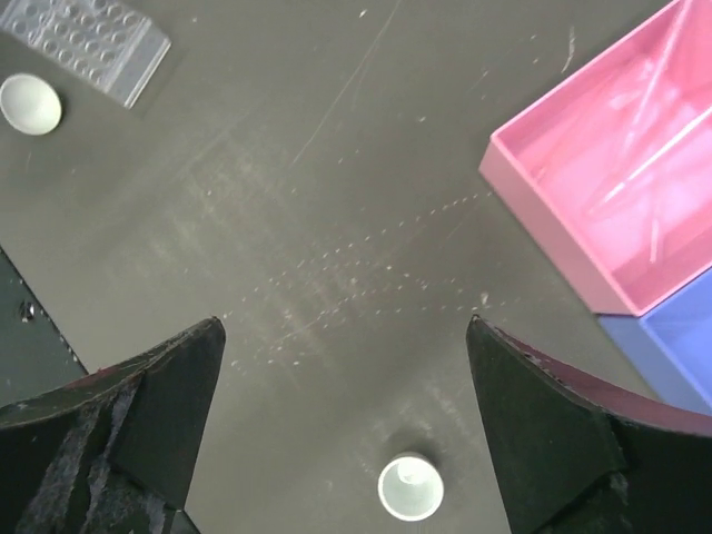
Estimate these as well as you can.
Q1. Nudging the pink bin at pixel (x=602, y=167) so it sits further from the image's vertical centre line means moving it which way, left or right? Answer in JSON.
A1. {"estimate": "right"}

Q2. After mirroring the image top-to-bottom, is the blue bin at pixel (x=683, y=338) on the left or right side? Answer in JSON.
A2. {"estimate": "right"}

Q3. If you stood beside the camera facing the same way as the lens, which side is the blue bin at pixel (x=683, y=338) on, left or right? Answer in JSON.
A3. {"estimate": "right"}

